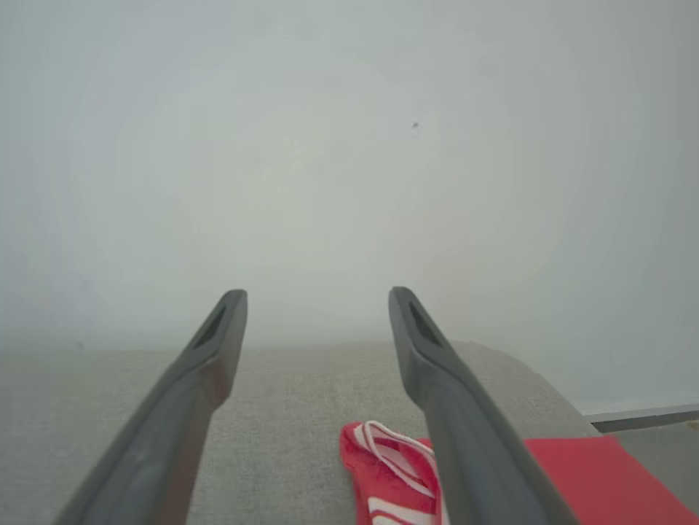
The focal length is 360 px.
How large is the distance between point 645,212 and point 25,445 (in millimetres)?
684

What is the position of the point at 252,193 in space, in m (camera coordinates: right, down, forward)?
(-0.112, -0.080, 0.418)

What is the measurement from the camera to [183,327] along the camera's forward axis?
1.505 ft

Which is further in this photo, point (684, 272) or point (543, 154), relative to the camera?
point (684, 272)

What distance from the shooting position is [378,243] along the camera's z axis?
45.9 centimetres

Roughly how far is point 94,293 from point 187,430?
0.460m

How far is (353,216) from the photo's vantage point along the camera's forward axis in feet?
1.455

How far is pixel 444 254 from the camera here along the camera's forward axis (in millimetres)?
477

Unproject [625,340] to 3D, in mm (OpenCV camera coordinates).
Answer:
(435, 122, 566)

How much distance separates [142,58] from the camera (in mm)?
356

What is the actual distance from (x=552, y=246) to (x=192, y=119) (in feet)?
1.541

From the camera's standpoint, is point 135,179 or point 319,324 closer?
point 135,179

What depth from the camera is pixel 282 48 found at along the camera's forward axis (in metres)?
0.372

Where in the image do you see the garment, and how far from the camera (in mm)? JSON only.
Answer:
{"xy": [391, 467], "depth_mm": 189}

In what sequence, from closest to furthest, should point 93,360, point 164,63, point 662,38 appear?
point 93,360 → point 164,63 → point 662,38

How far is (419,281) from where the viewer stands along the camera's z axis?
487 mm

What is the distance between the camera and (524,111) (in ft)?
1.401

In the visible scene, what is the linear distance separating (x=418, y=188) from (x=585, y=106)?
21.0 cm
